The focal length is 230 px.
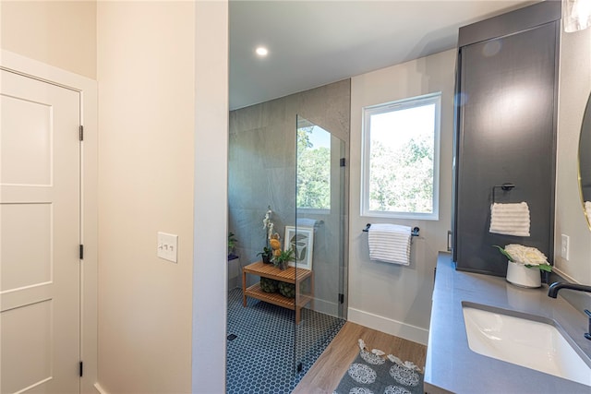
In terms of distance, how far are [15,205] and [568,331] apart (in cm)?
256

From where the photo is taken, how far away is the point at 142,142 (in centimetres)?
115

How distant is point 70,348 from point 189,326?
110cm

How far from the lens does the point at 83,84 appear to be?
1397 millimetres

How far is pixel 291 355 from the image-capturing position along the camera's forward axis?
1.98 metres

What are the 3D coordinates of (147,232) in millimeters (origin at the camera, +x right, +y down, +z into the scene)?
(-733, 178, 1137)

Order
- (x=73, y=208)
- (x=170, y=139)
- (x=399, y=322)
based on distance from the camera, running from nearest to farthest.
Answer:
(x=170, y=139), (x=73, y=208), (x=399, y=322)

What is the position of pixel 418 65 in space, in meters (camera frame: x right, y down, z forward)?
(1.12, -1.19, 2.08)

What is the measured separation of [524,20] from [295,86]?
1880 millimetres

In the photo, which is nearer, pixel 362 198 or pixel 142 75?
pixel 142 75

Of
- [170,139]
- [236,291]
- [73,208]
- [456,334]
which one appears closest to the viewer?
[456,334]

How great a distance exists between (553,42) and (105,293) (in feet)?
9.99

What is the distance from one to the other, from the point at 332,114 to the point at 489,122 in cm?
142

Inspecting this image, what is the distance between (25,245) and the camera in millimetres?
1242

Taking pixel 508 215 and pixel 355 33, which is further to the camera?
pixel 355 33

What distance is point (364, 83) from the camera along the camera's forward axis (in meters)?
2.36

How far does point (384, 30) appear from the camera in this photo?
5.66 feet

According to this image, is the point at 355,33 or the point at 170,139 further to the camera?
the point at 355,33

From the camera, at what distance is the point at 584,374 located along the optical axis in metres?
0.70

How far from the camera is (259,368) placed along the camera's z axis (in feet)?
6.01

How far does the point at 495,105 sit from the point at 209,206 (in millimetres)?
1813

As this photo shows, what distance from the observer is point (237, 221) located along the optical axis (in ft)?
10.8

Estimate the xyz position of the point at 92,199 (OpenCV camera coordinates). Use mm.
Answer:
(-1284, 18, 1455)
